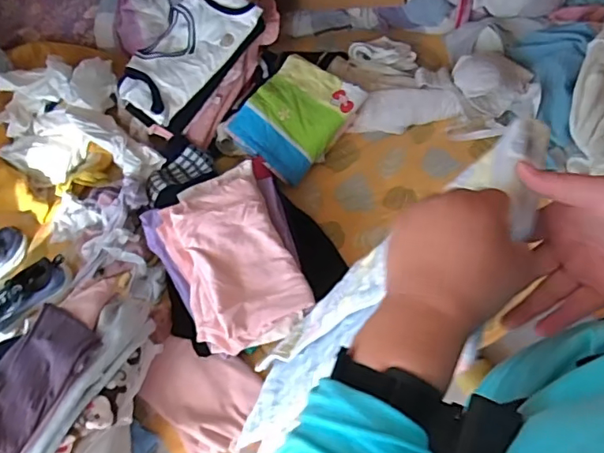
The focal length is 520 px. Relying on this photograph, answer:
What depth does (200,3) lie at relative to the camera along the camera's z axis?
101.6 cm

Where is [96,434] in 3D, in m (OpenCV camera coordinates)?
(-0.303, 0.306, 0.751)

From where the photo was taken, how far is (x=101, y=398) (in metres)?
0.75

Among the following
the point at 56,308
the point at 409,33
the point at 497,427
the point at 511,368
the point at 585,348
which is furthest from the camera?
the point at 409,33

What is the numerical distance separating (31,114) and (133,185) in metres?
0.32

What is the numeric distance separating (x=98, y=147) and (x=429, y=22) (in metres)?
0.79

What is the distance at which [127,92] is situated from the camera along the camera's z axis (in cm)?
102.4

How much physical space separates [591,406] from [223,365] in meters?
0.70

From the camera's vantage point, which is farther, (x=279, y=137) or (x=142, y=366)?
(x=279, y=137)

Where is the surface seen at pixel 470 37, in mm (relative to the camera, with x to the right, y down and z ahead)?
(366, -413, 1158)

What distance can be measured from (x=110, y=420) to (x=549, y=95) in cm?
97.9

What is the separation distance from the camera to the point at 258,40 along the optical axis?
42.30 inches

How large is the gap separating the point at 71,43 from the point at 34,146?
0.27m

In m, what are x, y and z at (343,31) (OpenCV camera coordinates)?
(0.094, -0.454, 1.222)

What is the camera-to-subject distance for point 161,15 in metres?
1.21

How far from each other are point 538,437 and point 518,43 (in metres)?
1.04

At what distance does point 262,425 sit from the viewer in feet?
1.95

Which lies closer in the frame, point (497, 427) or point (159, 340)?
point (497, 427)

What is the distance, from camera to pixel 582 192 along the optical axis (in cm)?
36.6

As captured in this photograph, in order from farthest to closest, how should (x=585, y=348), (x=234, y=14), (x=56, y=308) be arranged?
(x=234, y=14) → (x=56, y=308) → (x=585, y=348)

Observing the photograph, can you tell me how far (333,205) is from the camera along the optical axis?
41.30 inches

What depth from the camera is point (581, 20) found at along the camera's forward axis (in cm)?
110.5
